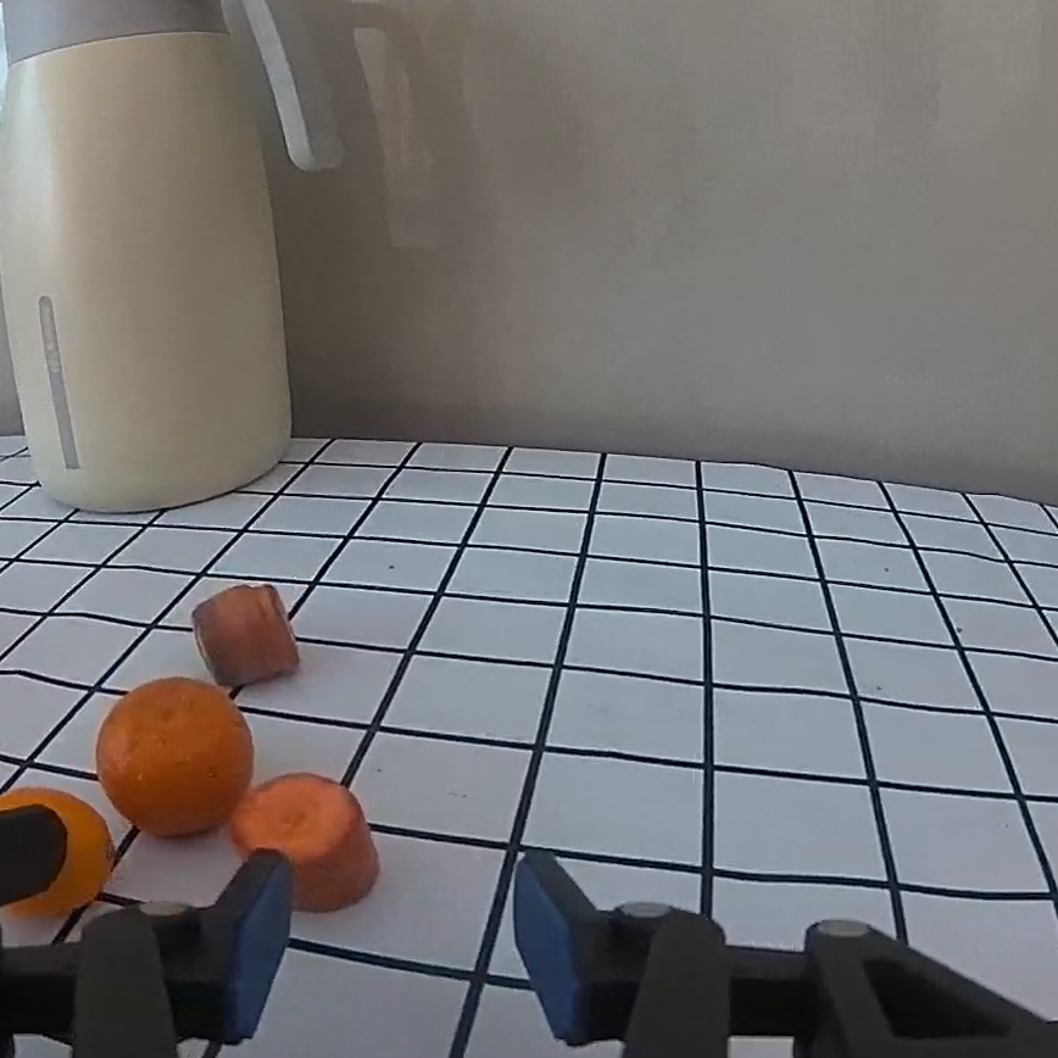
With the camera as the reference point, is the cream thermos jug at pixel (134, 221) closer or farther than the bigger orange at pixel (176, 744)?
farther
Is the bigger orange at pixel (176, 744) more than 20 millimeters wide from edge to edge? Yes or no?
Yes.
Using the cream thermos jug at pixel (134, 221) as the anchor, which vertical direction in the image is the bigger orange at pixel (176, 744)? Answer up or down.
down
